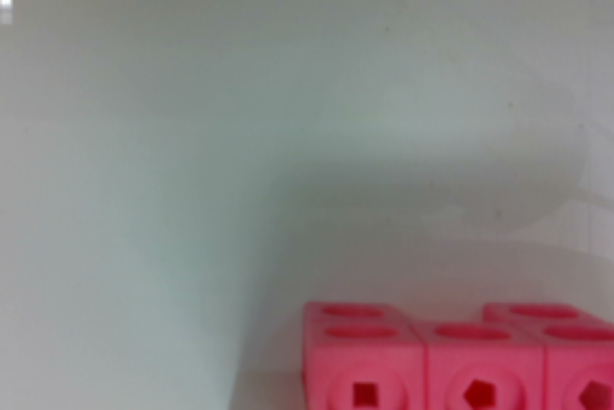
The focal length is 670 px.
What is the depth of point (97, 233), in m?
0.146
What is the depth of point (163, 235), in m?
0.146
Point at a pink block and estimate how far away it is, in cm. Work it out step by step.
Pixel: (483, 367)
Opposite edges: (428, 390), (542, 390)
Size in pixels = 542 - 428 = 114 px
Actual size ≈ 1.8 cm
Distance from the camera = focal length * actual size / size in pixels = 670 * 1.8 / 114 = 10.6 cm
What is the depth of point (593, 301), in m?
0.147
